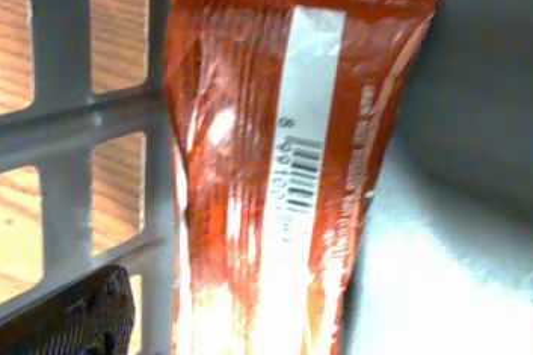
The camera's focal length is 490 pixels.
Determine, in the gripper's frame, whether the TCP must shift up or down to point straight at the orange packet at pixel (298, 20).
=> up
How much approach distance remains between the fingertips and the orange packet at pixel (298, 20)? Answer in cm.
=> about 1.6 centimeters
